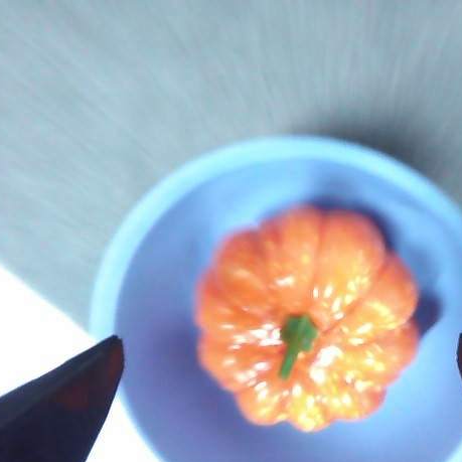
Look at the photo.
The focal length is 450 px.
Q1. Would a straight-line move of 0.065 meters from the gripper's fingertips be enough to reach the orange pumpkin? Yes or no?
A1. Yes.

Q2. In the frame, is the blue bowl at (x=421, y=435) left or right of the gripper jaws?
A2. Right.

Q3. With respect to the picture, does the orange pumpkin head down or up to reach the blue bowl at (x=421, y=435)?
A3. Down.

